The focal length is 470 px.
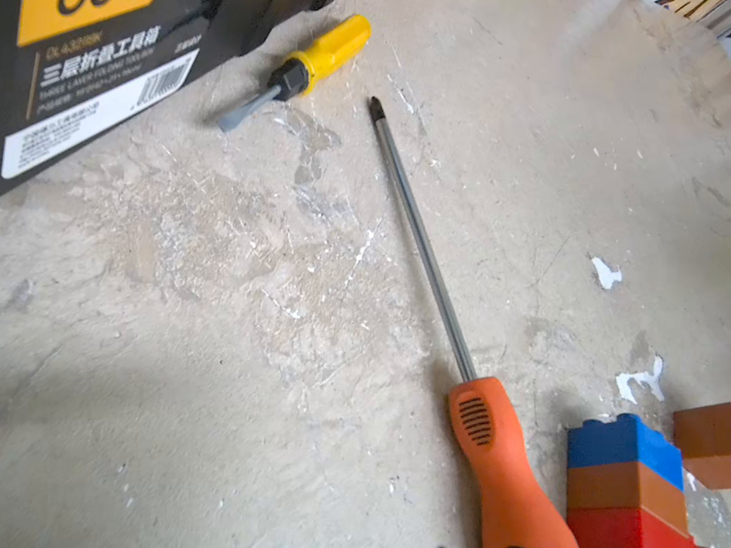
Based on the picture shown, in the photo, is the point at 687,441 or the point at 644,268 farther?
the point at 644,268

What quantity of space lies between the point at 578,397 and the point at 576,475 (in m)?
0.05

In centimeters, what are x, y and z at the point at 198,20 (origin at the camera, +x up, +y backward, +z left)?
(7.9, -15.7, 5.7)

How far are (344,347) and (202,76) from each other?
129 millimetres

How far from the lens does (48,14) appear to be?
3.64 inches

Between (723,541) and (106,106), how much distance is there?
1.251ft

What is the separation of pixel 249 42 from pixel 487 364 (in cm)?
18.1

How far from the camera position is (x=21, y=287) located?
128 mm

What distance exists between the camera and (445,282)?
0.840 feet

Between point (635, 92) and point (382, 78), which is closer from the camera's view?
point (382, 78)

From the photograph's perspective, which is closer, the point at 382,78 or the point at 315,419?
the point at 315,419

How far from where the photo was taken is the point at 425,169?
0.929 ft

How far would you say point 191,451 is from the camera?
0.468ft

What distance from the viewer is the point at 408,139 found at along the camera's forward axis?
28.5 cm

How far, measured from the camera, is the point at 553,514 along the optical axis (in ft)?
0.64

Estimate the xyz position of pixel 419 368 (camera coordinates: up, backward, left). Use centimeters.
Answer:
(-4.0, -22.1, -2.1)

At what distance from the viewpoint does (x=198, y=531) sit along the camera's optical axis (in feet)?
0.44

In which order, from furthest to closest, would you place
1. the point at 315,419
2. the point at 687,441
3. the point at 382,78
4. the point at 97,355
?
the point at 687,441 → the point at 382,78 → the point at 315,419 → the point at 97,355

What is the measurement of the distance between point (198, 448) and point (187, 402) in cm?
1.5

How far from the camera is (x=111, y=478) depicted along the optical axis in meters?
0.12

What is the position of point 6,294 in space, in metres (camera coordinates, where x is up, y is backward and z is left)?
(-0.005, -0.124, 0.109)

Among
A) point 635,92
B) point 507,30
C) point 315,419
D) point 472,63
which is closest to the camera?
point 315,419

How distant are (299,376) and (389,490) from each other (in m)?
0.05
